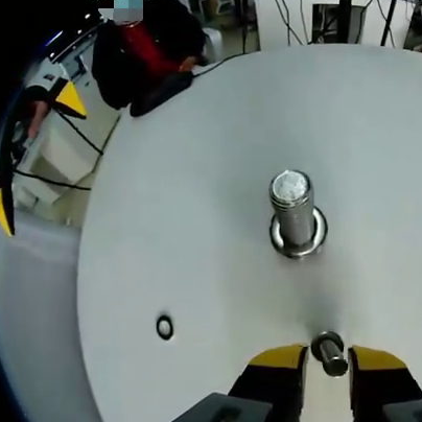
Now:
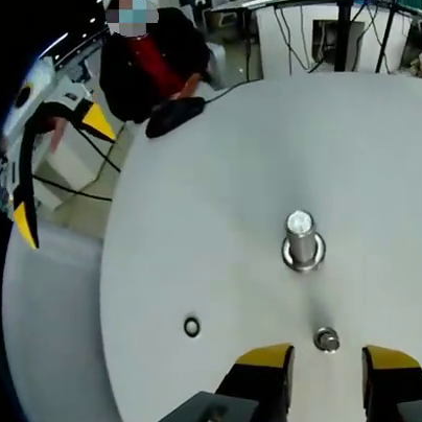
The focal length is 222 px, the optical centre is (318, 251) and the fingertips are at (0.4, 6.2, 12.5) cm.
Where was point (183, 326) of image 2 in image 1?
[155, 326]
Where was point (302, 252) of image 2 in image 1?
[296, 231]
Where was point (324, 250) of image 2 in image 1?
[325, 230]
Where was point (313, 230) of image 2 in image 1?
[311, 201]
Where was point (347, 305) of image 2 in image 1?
[350, 300]
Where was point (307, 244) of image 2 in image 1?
[303, 222]
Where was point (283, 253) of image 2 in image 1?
[272, 234]
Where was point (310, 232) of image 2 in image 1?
[306, 200]
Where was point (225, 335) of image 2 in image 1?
[204, 338]
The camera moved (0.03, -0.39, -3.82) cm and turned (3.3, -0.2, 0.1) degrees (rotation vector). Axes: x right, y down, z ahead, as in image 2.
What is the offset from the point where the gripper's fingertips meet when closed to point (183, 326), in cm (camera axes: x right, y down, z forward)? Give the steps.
Match in image 1: (155, 326)
Lens distortion: too large to triangulate
Depth by eye ≈ 16.9 cm
Right of the camera ≈ -12.5 cm
Down from the camera ≈ 6.9 cm
From the fingertips = (right, down, depth) - fingertips = (-12.5, 6.9, 16.9) - (0.4, 6.2, 12.5) = (-12.9, 0.7, 4.4) cm
Would the fingertips close on that exact spot? no
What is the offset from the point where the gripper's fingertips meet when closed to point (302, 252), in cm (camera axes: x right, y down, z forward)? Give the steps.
Match in image 1: (296, 231)
Lens distortion: small
Corrected for the turn = (296, 231) rotated by (-3.3, 0.2, -0.1) degrees = (297, 244)
Disparity in y = 244 - 252 = -8 px, too small to triangulate
Depth by eye ≈ 15.4 cm
Right of the camera = (x - centre x) * depth / focal length = (302 - 318) * 15.4 / 222 = -1.1 cm
Down from the camera = (y - centre y) * depth / focal length = (252 - 251) * 15.4 / 222 = 0.1 cm
From the fingertips = (right, down, depth) - fingertips = (-1.1, 0.1, 15.4) - (0.4, 6.2, 12.5) = (-1.5, -6.1, 2.9) cm
Would the fingertips close on that exact spot? no
